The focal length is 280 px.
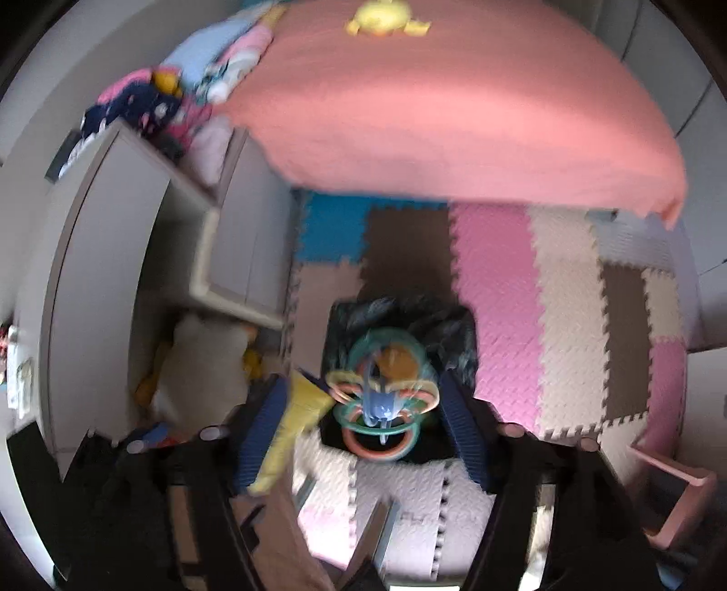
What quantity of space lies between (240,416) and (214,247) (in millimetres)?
555

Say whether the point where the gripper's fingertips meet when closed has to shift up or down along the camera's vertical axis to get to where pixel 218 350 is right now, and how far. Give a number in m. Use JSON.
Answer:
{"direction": "down", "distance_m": 0.087}

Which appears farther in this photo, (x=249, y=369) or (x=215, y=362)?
(x=249, y=369)

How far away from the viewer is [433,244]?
0.855m

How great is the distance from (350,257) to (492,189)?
513mm

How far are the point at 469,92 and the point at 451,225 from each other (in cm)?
44.9

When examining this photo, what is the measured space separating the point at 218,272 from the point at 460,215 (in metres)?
0.745

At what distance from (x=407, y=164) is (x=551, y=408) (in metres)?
0.840

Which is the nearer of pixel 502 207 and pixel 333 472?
pixel 333 472

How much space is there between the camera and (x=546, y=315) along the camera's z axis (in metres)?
0.735

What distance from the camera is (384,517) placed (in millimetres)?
586

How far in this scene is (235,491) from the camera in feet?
0.204

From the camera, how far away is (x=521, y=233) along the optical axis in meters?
0.804

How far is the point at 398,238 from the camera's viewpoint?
881mm

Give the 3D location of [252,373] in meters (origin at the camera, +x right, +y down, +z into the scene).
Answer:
(-0.354, 0.215, 0.830)

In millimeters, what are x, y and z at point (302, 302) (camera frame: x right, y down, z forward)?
(-197, -15, 896)

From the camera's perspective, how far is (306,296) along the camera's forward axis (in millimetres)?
898

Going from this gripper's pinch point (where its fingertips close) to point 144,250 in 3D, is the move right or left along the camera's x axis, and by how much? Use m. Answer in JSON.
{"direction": "left", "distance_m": 0.366}

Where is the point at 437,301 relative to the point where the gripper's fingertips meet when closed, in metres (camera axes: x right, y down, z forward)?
(0.155, -0.047, 0.444)

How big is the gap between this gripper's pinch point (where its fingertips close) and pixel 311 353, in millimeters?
747

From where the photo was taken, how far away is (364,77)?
50.2 centimetres

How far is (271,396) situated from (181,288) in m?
0.531

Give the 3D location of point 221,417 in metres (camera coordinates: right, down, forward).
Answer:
(-0.404, 0.313, 0.675)

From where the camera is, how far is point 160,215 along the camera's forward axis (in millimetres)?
498

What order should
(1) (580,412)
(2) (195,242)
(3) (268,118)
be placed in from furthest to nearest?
1. (1) (580,412)
2. (3) (268,118)
3. (2) (195,242)

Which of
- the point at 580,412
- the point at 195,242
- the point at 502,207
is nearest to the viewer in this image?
the point at 195,242

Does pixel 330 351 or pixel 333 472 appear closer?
pixel 330 351
